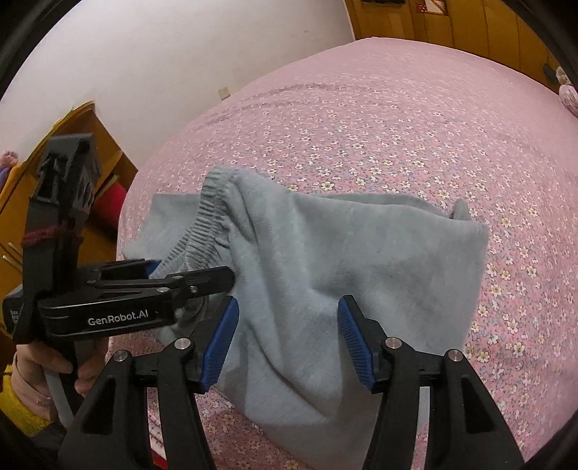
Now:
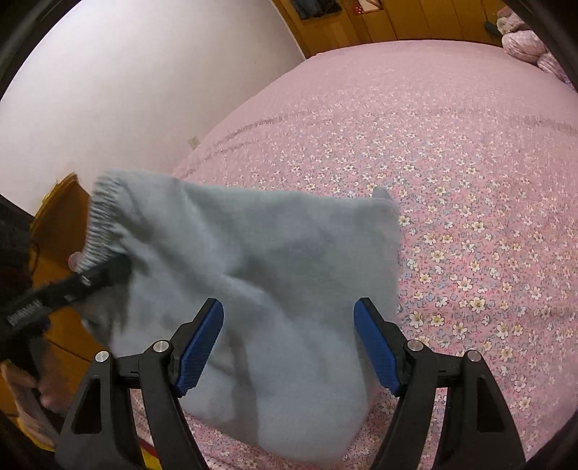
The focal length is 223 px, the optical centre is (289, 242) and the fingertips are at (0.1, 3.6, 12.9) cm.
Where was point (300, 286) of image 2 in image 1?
[380, 309]
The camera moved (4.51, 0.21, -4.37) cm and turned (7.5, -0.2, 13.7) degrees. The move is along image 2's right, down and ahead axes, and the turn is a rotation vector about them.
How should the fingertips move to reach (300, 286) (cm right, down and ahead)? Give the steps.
Match in image 1: (380, 309)
Lens distortion: small
Corrected for the turn = (380, 309) rotated by (-7.5, 0.2, -13.7) degrees = (402, 317)
Shift in x = 402 - 300 = 102 px
Pixels from centre = 402 - 289 = 113 px
Depth = (focal length * move right - pixels from centre * move ahead) / shift = (223 * 4.51 - 113 * (-4.37)) / 102 = (1005.73 - (-493.81)) / 102 = 1499.54 / 102 = 14.7 cm
Right of the camera = (x - centre x) * depth / focal length = (300 - 289) * 14.7 / 223 = 0.7 cm
Down from the camera = (y - centre y) * depth / focal length = (286 - 242) * 14.7 / 223 = 2.9 cm
Offset = (right, down, depth) - fingertips = (0.7, 2.9, 14.7) - (0.1, 3.6, 12.9) = (0.6, -0.7, 1.8) cm
Between the fingers? no
